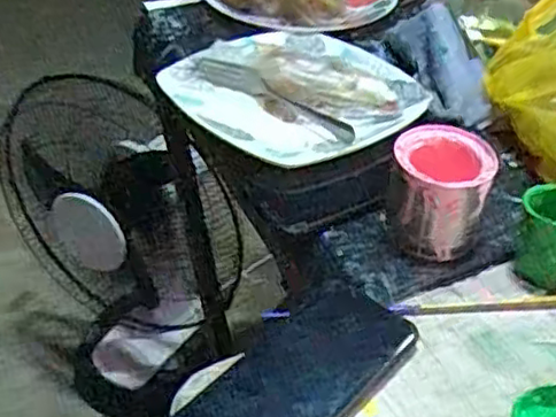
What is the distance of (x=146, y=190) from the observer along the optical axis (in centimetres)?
126.1

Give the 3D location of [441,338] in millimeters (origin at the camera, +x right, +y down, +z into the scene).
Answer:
(111, 88, 505)

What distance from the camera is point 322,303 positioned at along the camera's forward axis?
523 mm

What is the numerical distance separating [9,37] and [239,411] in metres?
0.887

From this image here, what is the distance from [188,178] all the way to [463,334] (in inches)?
30.05

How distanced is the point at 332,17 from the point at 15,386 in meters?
1.063

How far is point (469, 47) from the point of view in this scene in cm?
70.3

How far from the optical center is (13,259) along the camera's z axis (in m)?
1.897

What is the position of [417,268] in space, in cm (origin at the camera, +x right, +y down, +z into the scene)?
(10.4, 4.4, 55.3)

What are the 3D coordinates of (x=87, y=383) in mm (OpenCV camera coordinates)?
(-367, 338, 1499)

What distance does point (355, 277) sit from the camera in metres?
0.543

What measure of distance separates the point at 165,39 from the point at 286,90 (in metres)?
0.251

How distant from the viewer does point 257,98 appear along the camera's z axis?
28.25 inches

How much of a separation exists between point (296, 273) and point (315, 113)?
196 mm

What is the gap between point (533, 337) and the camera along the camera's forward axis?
50.4 centimetres

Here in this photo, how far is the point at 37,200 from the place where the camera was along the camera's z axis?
1.378 metres

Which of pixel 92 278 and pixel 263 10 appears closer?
pixel 263 10

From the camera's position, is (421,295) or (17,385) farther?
(17,385)

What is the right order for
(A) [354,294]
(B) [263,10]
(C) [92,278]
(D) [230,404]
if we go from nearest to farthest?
(D) [230,404], (A) [354,294], (B) [263,10], (C) [92,278]

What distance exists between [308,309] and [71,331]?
1.144 metres

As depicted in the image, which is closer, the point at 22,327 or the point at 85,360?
the point at 85,360

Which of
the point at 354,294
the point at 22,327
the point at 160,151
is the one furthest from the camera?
the point at 22,327

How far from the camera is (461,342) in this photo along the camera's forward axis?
504 mm
